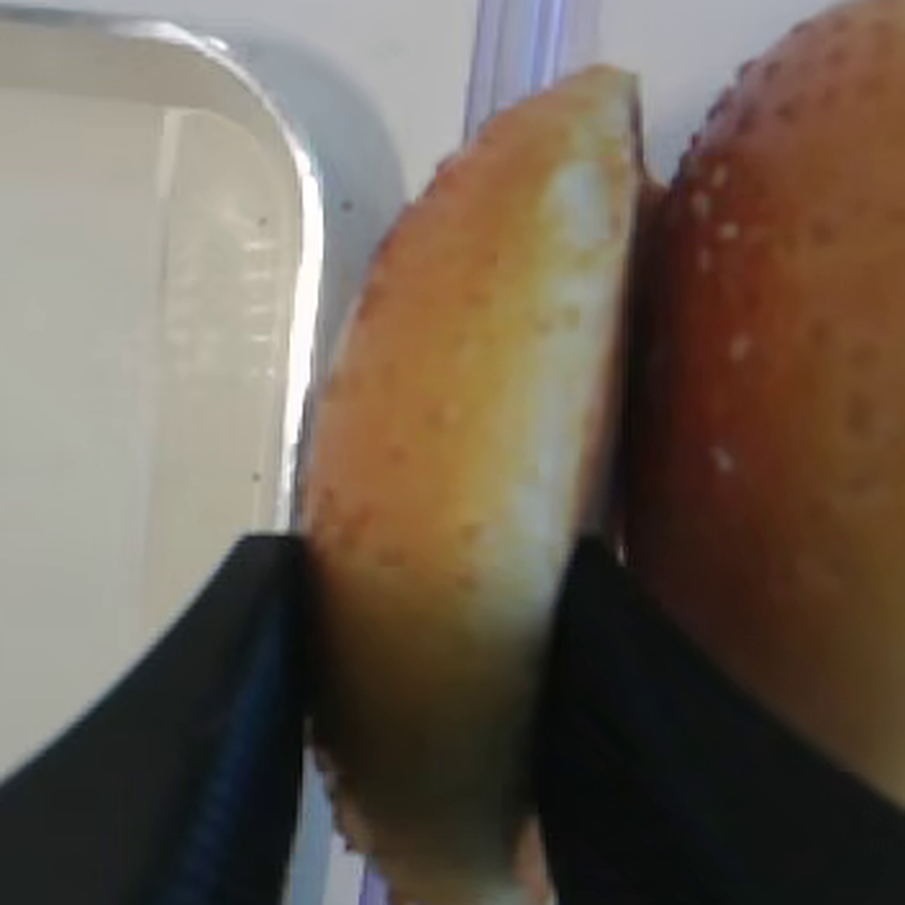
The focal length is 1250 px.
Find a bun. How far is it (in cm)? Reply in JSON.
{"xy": [470, 396], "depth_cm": 9.9}
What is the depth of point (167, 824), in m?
0.07
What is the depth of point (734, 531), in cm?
10.8
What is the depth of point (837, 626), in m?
0.10
